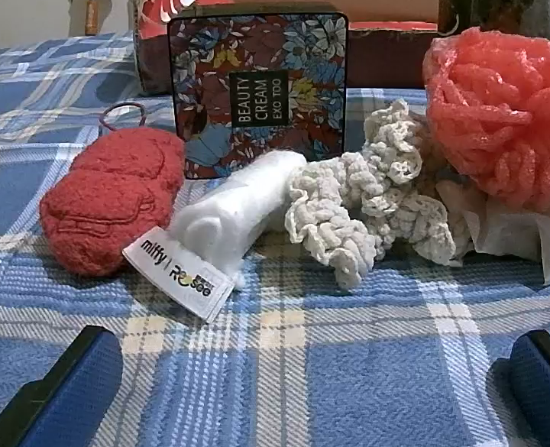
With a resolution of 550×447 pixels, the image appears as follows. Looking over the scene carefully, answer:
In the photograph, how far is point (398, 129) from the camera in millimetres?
134

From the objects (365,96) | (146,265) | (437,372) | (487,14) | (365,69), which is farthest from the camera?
(365,69)

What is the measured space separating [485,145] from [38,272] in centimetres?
14.2

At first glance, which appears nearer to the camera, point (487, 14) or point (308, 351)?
point (308, 351)

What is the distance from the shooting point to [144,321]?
125mm

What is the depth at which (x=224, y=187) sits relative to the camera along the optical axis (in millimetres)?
129

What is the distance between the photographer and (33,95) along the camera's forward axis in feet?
1.008

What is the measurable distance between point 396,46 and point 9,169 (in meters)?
0.223

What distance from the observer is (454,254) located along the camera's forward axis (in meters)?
0.135

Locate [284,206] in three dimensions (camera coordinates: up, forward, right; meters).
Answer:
(0.005, 0.138, 0.003)

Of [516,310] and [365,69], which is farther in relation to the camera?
[365,69]

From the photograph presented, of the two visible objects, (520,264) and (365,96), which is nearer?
(520,264)

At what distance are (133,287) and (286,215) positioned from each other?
0.168 ft

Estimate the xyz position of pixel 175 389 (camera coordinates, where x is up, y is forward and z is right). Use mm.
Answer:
(-39, 105, -24)

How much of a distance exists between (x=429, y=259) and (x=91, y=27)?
4.156ft

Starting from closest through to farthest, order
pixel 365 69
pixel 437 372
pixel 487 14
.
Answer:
1. pixel 437 372
2. pixel 487 14
3. pixel 365 69

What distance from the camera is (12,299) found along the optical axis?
0.427 ft

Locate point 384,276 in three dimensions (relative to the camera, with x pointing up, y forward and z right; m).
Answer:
(-0.016, 0.139, 0.033)

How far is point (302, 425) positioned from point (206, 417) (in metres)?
0.021

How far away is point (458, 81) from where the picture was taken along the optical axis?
0.401ft

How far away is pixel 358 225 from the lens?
129 millimetres

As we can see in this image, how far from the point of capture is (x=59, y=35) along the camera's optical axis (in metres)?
1.303

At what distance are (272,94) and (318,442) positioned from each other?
129 millimetres
